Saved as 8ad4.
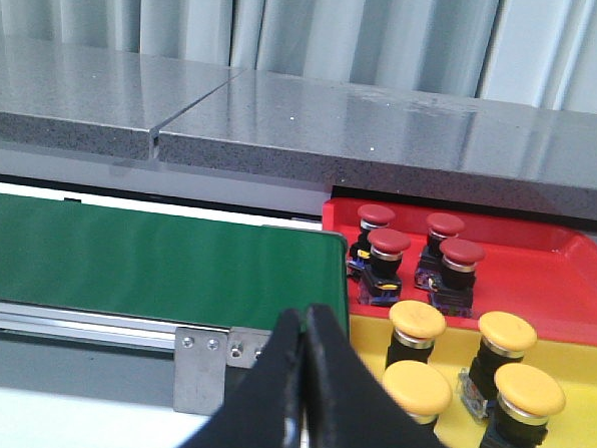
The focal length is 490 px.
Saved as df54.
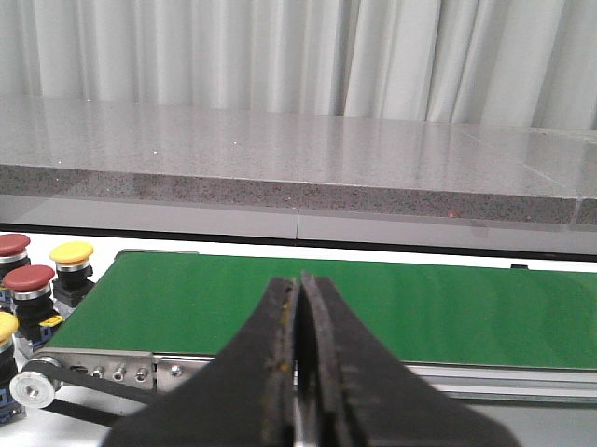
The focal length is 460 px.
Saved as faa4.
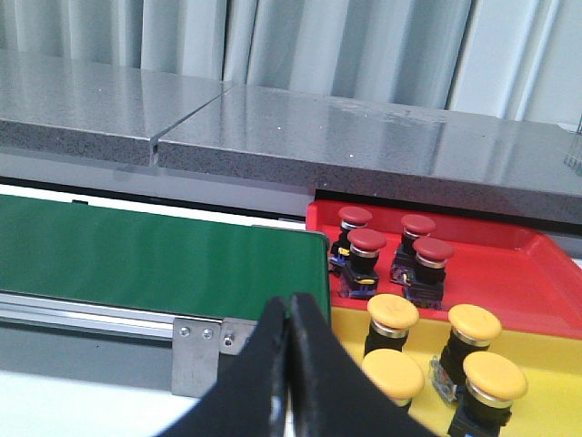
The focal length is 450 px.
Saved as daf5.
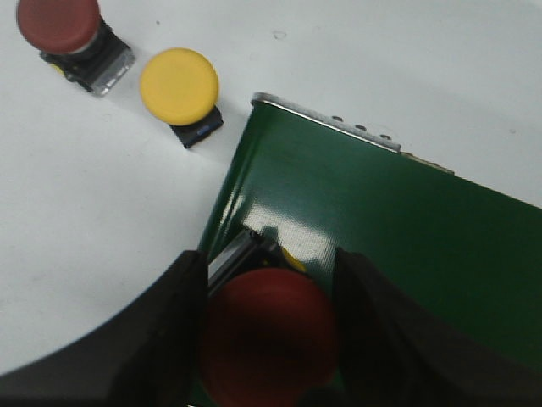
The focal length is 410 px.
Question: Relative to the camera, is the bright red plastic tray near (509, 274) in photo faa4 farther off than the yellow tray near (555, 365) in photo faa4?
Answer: yes

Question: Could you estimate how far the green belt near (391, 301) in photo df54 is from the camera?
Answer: 38.8 cm

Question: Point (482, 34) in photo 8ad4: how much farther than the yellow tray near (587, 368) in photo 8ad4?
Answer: 73.7 cm

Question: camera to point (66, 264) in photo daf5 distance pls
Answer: 26.2 cm

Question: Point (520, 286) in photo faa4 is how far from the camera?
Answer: 53.8 cm

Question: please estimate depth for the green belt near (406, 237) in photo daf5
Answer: 21.4 cm

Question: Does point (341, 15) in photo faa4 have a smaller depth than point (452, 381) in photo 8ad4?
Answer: no

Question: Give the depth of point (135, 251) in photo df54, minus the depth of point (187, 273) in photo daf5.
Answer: 34.1 cm

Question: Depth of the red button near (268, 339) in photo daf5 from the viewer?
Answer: 10.7 cm

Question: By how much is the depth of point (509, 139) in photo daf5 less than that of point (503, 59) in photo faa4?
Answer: 83.4 cm

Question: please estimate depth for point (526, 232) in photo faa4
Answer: 61.4 cm

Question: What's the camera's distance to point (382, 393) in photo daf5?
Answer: 8.4 cm

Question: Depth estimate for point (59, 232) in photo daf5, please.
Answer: 26.2 cm

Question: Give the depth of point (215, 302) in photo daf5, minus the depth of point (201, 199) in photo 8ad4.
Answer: -53.1 cm

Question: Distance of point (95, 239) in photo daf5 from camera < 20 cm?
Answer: no

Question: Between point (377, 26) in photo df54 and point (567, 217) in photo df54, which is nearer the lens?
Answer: point (567, 217) in photo df54

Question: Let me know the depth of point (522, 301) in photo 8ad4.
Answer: 51.3 cm

